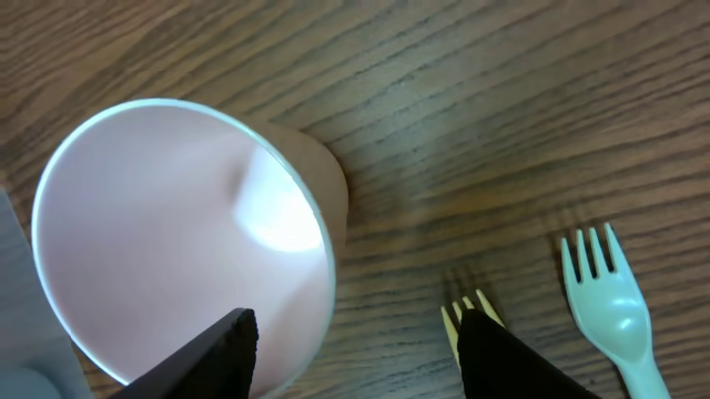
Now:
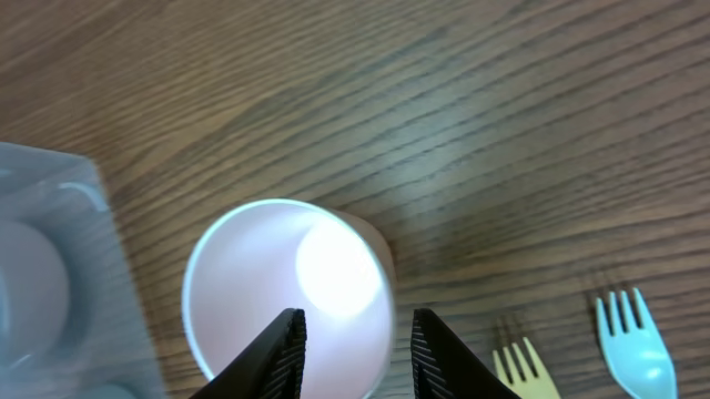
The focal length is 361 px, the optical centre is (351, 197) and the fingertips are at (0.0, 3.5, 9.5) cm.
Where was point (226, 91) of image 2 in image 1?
[120, 13]
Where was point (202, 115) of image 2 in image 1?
[94, 46]
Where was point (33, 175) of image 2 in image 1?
out of view
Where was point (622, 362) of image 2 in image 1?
[591, 313]
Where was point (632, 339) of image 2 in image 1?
[603, 285]
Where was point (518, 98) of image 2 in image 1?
out of view
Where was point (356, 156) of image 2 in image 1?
[275, 86]
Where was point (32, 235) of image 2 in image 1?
out of view
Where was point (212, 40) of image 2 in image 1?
out of view
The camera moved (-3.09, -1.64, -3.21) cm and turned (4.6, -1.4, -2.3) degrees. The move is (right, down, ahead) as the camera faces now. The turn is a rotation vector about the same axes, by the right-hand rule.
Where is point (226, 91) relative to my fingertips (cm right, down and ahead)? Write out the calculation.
Same point in image 1: (120, 13)
Lens distortion: small
Corrected for the turn = (120, 13) rotated by (-4.6, 1.4, 2.3) degrees = (147, 42)
Parallax in x = 147 - 226 = -79 px
Pixels from centre = 147 - 351 = -204 px
Depth = (focal length * move right - pixels from centre * move ahead) / parallax = (361 * (-3.09) - (-204) * (-3.21)) / (-79) = (-1115.49 - 654.84) / (-79) = -1770.33 / (-79) = 22.4 cm
Right of the camera = (x - centre x) * depth / focal length = (226 - 351) * 22.4 / 361 = -7.8 cm
Down from the camera = (y - centre y) * depth / focal length = (91 - 197) * 22.4 / 361 = -6.6 cm
From the fingertips = (right, down, depth) - fingertips = (-7.8, -6.6, 22.4) - (0.0, 3.5, 9.5) = (-7.8, -10.1, 12.9) cm
Between the fingers? no
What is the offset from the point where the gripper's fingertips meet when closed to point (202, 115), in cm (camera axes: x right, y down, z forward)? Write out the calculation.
Same point in image 1: (94, 46)
Lens distortion: small
Corrected for the turn = (94, 46) rotated by (-4.6, 1.4, 2.3) degrees = (120, 72)
Parallax in x = 120 - 202 = -82 px
Pixels from centre = 120 - 351 = -231 px
Depth = (focal length * move right - pixels from centre * move ahead) / parallax = (361 * (-3.09) - (-231) * (-3.21)) / (-82) = (-1115.49 - 741.51) / (-82) = -1857 / (-82) = 22.6 cm
Right of the camera = (x - centre x) * depth / focal length = (202 - 351) * 22.6 / 361 = -9.3 cm
Down from the camera = (y - centre y) * depth / focal length = (115 - 197) * 22.6 / 361 = -5.1 cm
From the fingertips = (right, down, depth) - fingertips = (-9.3, -5.1, 22.6) - (0.0, 3.5, 9.5) = (-9.3, -8.6, 13.1) cm
Between the fingers? no
